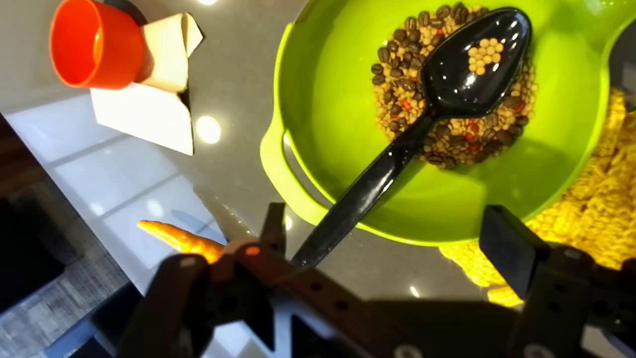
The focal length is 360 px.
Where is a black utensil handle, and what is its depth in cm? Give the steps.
Location: (356, 202)
Edge pixels: (353, 183), (376, 202)
Size in pixels = sqrt((376 - 353)^2 + (202 - 183)^2) = 30 px
Actual size ≈ 2.1 cm
Distance = focal length * actual size / size in pixels = 360 * 2.1 / 30 = 25.2 cm
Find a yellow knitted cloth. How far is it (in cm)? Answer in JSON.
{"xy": [588, 222], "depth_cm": 25.1}
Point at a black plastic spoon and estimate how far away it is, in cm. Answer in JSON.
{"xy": [464, 95], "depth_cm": 25.4}
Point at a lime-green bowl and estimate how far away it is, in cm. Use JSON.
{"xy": [427, 212], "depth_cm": 27.5}
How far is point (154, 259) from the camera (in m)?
0.586
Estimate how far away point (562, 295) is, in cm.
8.9
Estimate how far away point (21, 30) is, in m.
0.479
